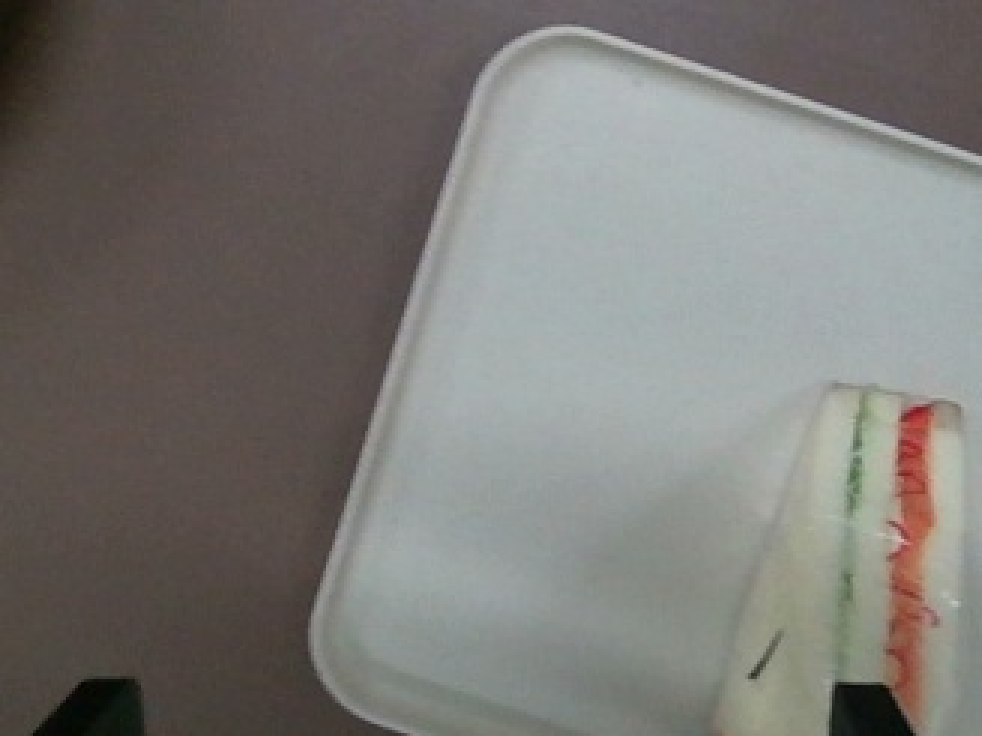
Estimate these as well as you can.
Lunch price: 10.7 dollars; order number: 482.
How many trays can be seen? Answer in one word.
One

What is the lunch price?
The lunch price is 10.7 dollars.

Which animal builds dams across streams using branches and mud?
The beaver

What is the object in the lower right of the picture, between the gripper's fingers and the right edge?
It is a wedge-shaped sandwich, seemingly in clear wrapping, with green and red layers.

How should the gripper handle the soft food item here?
It should grip it gently by its sides so the bread and filling don't get squashed.

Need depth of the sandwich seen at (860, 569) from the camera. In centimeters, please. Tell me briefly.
Depth: 36.8 cm.

